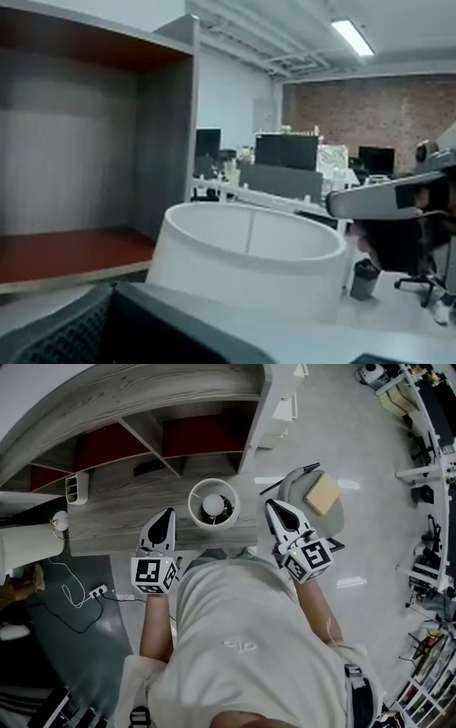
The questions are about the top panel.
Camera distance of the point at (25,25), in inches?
It's roughly 7.5 inches from the lens.
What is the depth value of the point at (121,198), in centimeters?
Roughly 42.1 centimeters from the viewpoint.
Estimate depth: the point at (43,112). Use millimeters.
The camera is 295 millimeters from the point at (43,112).
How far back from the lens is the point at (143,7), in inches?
It's 15.8 inches away.
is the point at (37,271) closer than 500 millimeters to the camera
Yep
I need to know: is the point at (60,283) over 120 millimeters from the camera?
Yep
